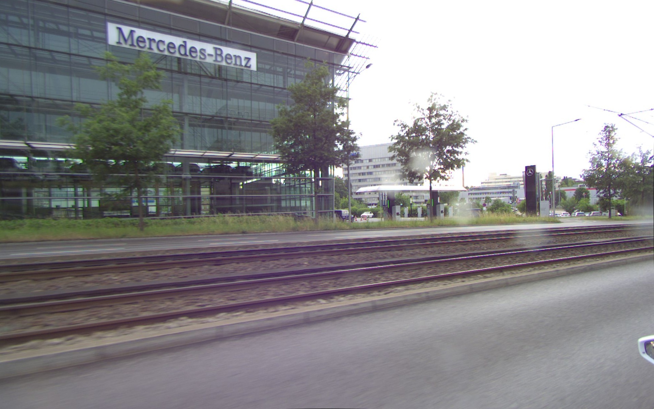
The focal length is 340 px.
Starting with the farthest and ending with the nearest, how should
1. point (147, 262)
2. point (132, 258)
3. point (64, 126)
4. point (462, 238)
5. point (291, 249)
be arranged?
point (64, 126) > point (462, 238) > point (291, 249) > point (132, 258) > point (147, 262)

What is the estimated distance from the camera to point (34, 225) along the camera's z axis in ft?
57.6

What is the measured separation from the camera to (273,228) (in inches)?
874

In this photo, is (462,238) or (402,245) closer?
(402,245)

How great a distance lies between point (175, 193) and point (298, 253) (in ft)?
86.6

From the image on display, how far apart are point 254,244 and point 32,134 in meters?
26.6

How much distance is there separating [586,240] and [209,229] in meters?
19.4

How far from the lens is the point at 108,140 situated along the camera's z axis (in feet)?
57.3

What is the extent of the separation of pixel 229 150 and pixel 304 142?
12.1 metres

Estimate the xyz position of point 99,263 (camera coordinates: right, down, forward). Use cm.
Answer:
(-480, 113, 701)

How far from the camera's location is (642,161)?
174 feet

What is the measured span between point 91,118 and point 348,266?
683 inches

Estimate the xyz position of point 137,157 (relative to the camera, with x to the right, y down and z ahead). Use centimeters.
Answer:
(-1051, -258, 1830)

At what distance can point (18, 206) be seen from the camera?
1394 inches

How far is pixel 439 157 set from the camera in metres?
28.6

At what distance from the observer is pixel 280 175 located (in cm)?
3690

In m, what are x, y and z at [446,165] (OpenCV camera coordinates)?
(10.51, -3.62, 30.28)

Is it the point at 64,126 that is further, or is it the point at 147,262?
the point at 64,126

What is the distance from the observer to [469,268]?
7.84m

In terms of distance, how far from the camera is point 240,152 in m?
33.5

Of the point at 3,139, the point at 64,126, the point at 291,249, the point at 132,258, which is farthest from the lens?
the point at 3,139

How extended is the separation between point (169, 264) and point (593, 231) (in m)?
20.5

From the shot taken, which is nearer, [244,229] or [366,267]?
[366,267]
